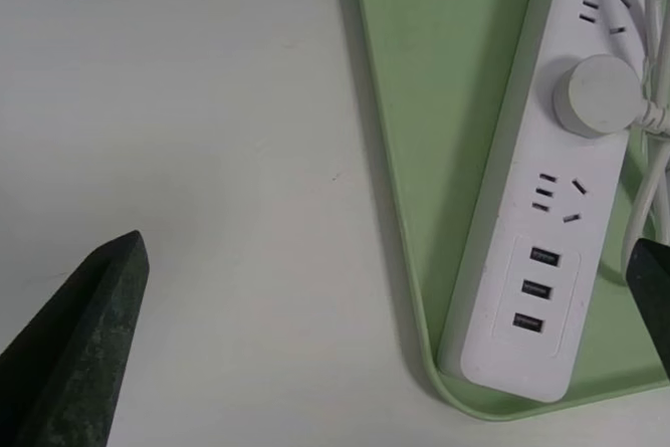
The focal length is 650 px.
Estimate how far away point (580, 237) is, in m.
0.27
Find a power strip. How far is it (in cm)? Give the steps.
Location: (539, 223)
Edges: (497, 128), (623, 159)
Size in pixels = √((623 - 497)² + (159 - 128)²) = 130 px
True size ≈ 5.4 cm
Depth = focal length · true size / size in pixels = 650 · 5.4 / 130 = 27.0 cm
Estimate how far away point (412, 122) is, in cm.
29.3
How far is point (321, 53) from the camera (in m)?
0.29
